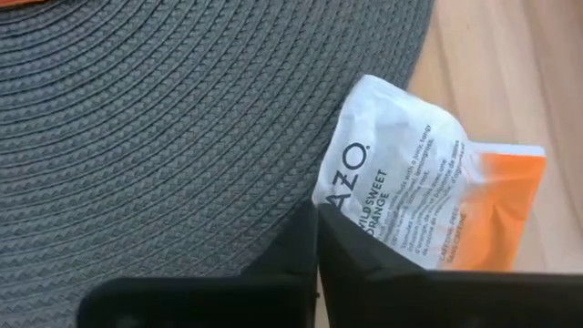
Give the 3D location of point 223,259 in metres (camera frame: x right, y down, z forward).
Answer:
(-0.023, 0.032, 0.103)

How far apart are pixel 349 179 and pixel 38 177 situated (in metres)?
0.11

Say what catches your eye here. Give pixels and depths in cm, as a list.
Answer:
- white-and-orange sachet (428,205): 10.5 cm

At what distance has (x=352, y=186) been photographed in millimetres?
102

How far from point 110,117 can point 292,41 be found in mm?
71

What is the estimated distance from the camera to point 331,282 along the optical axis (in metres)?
0.08

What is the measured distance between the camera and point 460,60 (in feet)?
0.37

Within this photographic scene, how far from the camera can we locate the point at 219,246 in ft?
0.34

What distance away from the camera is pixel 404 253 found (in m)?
0.10

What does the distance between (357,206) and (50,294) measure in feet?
0.36

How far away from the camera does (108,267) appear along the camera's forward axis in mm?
101

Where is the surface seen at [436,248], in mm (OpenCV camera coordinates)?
(53, 30, 106)

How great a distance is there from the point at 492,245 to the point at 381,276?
0.08m

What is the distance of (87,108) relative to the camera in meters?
0.10

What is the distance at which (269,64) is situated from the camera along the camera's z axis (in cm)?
10.9
